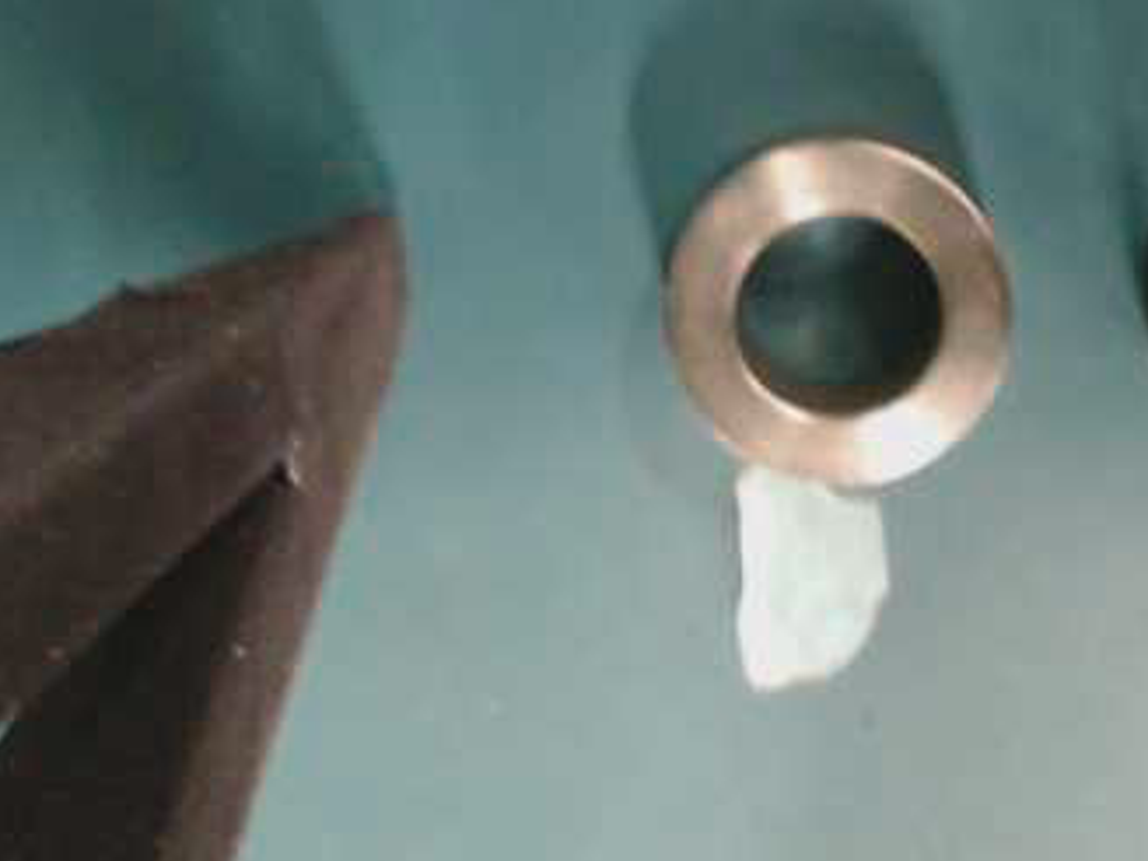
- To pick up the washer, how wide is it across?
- 2.3 centimetres
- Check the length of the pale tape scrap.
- 1.5 centimetres
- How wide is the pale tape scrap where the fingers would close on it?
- 1.0 centimetres
